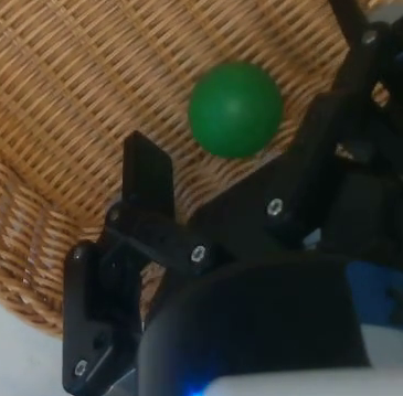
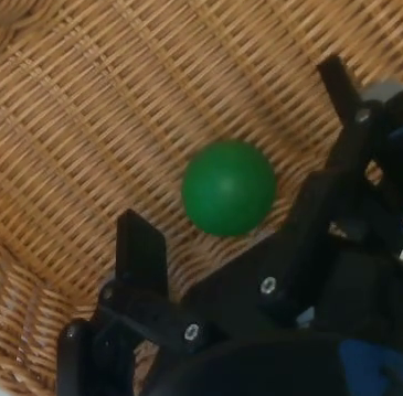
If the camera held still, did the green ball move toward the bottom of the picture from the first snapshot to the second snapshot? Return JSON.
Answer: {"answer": "yes"}
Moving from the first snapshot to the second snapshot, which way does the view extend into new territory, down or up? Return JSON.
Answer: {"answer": "up"}
